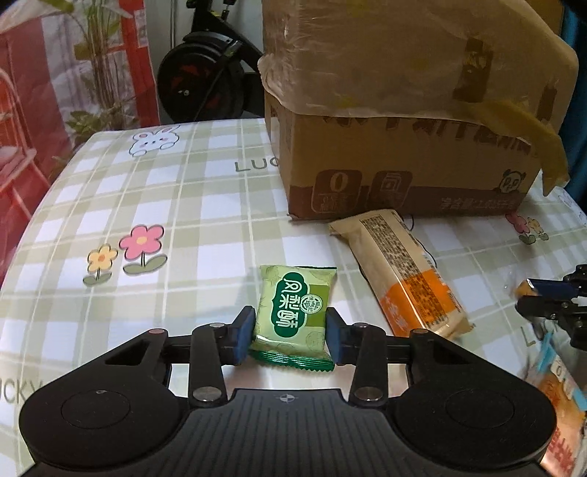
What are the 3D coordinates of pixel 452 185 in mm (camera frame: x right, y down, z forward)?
(148, -59, 214)

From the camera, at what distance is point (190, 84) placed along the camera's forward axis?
978mm

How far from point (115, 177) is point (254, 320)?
25.8 centimetres

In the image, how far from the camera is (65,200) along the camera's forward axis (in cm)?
24.0

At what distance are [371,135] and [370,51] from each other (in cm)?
6.0

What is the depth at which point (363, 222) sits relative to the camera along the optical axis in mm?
195

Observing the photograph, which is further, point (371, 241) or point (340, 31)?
point (371, 241)

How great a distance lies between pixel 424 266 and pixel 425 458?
150mm

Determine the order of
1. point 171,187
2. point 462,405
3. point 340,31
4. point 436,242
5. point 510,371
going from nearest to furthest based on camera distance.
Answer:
point 462,405 < point 340,31 < point 510,371 < point 436,242 < point 171,187

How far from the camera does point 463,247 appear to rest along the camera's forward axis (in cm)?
22.6

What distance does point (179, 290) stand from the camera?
7.15 inches

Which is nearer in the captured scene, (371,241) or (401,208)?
(371,241)

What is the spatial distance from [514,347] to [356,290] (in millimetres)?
151

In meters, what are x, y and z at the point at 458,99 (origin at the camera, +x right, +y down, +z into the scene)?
(0.119, -0.106, 0.146)

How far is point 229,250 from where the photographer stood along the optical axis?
8.20 inches

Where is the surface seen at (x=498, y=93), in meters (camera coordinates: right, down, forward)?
(0.161, -0.121, 0.139)

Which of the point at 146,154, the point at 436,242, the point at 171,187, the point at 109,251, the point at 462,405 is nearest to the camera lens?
the point at 462,405

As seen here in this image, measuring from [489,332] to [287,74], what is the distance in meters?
0.24

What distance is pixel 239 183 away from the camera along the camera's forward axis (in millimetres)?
262

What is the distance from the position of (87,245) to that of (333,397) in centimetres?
24.7

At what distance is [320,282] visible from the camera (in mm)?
160

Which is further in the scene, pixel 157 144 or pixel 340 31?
pixel 157 144

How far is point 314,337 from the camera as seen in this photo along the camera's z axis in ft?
0.46
